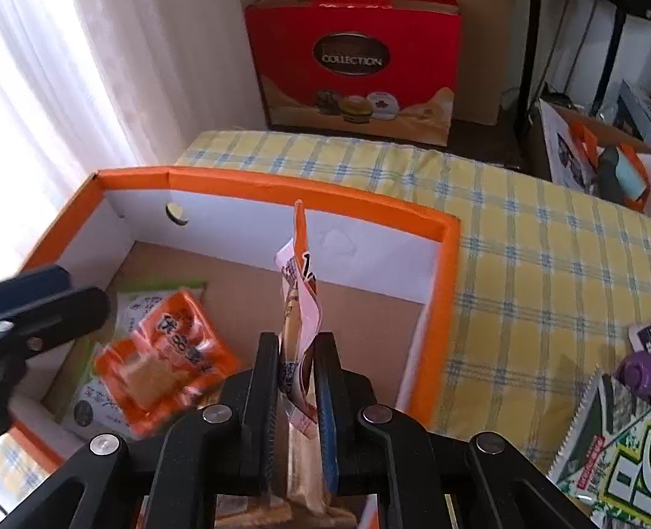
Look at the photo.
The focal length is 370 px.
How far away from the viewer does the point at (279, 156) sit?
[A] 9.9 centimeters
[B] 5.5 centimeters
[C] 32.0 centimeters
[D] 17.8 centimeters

C

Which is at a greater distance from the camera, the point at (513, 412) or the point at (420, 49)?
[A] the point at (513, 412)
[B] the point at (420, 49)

B

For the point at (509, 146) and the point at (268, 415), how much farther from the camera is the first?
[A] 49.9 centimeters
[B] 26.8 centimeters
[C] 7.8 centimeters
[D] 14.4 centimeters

A

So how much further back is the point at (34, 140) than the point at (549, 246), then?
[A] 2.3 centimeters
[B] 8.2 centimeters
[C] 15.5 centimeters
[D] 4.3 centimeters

D

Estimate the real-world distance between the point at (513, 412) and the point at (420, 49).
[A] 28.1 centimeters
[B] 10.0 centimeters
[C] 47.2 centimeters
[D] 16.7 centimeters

C

